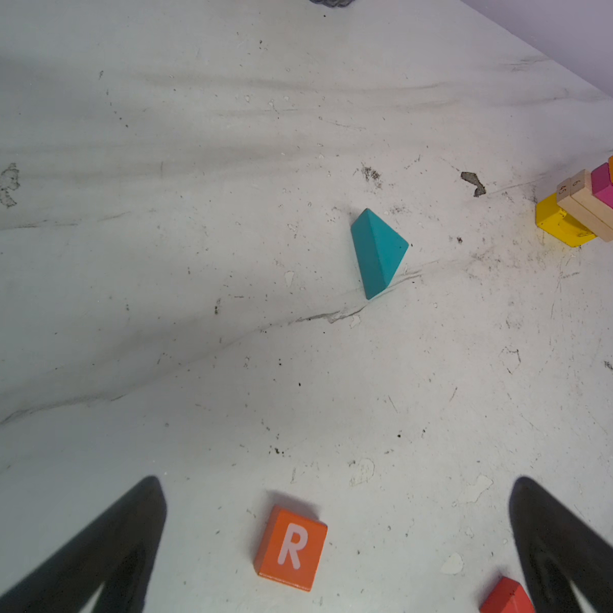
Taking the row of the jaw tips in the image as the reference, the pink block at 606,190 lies above it.
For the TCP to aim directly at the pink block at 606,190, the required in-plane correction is 0.25 m right and 0.03 m up.
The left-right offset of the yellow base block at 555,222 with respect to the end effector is 0.23 m right.
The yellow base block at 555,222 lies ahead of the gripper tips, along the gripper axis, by 0.30 m.
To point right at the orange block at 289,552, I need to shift 0.03 m left and 0.10 m down.
